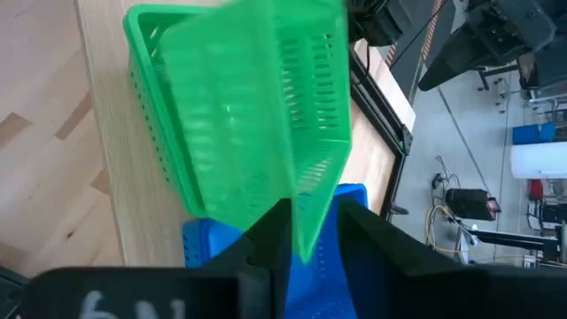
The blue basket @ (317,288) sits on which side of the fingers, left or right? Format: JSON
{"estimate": "right"}
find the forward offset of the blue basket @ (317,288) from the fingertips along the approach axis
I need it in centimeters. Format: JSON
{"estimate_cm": 12.5}
